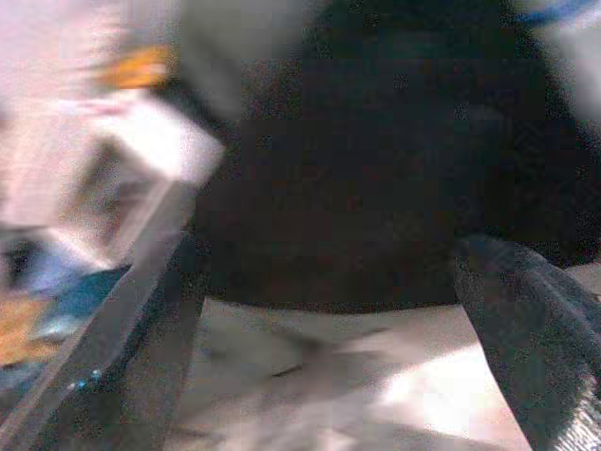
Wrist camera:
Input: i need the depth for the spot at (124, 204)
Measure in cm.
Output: Depth: 90.0 cm.
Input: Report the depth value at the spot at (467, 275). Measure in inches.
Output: I'd say 3.8 in.
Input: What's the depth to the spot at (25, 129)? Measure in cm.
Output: About 82.3 cm.
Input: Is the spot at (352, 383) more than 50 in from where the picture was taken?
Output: no
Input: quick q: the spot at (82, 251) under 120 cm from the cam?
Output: yes
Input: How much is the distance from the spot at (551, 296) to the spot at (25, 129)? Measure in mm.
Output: Straight line: 1008 mm.
